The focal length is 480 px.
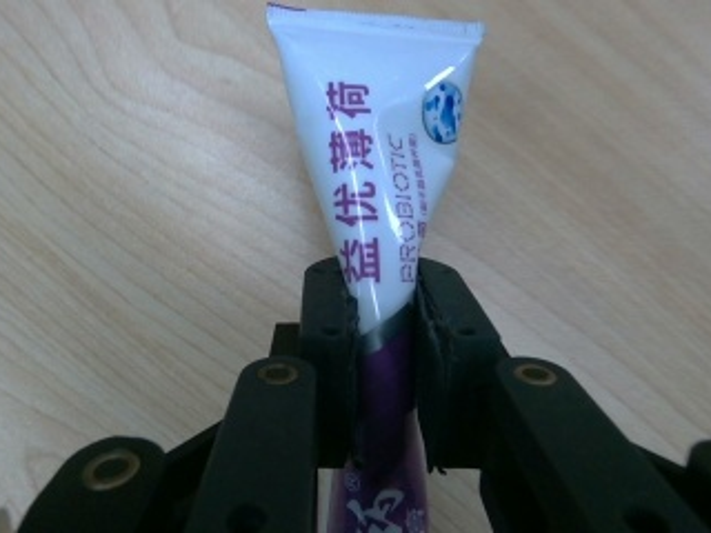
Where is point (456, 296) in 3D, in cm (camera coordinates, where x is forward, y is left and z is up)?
(8.8, -1.8, -0.5)

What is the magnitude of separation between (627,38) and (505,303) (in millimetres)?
93

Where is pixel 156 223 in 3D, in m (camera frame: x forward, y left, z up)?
(0.137, 0.058, 0.013)

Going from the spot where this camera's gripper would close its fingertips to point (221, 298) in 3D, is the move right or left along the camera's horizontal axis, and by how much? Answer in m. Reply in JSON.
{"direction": "left", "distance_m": 0.042}

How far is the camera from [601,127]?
0.15m

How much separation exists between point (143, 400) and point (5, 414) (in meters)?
0.04

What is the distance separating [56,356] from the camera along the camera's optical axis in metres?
0.13

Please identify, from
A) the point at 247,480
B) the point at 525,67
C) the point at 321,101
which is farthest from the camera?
the point at 525,67

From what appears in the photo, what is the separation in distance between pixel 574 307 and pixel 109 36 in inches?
6.34

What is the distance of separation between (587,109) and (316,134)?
4.19 inches

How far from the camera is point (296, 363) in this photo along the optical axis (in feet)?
0.24

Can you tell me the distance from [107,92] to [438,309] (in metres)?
0.12

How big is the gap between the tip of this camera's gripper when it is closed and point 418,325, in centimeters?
2.4

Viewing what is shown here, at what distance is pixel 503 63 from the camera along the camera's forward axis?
0.15 metres

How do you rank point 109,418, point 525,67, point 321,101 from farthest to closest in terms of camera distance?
point 525,67 > point 109,418 > point 321,101

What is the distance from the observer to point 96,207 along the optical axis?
13.6cm

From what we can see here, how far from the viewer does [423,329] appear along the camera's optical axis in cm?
8.8

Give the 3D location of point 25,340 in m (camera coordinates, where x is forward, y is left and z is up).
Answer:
(0.130, 0.093, -0.021)

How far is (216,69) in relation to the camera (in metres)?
0.14

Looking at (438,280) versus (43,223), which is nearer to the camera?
(438,280)

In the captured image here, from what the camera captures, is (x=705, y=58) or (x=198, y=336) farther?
(x=705, y=58)

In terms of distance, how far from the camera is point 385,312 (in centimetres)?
8.9

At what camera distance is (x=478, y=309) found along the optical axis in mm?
84

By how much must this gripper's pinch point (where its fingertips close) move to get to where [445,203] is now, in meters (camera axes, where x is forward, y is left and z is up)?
(0.031, -0.023, 0.027)

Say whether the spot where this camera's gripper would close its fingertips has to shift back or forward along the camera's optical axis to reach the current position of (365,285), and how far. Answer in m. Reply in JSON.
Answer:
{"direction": "back", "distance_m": 0.025}

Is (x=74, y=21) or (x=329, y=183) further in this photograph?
(x=74, y=21)

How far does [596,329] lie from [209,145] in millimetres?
125
